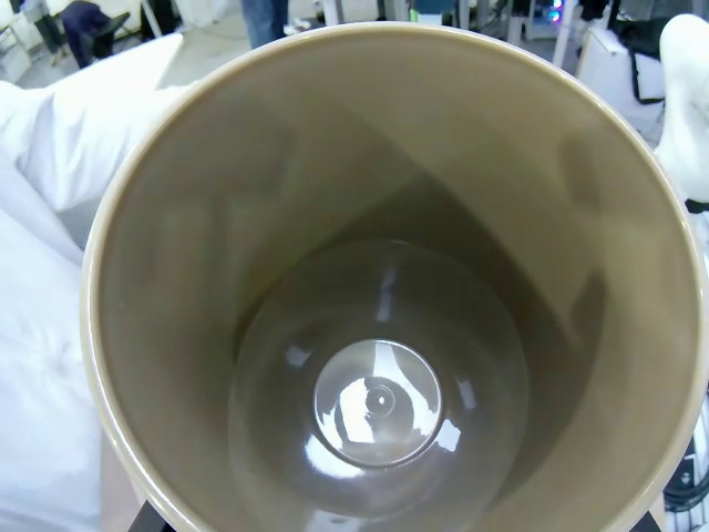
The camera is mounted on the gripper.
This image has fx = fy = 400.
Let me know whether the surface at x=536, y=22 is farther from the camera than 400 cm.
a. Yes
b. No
b.
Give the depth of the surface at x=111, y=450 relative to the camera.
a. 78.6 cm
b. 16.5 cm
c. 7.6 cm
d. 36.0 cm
d.
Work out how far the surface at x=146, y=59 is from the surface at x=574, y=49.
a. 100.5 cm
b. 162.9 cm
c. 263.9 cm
c.
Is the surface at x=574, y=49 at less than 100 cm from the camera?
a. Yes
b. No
b.
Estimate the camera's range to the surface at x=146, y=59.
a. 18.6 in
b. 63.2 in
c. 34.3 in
c.
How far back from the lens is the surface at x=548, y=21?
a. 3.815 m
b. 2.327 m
b.
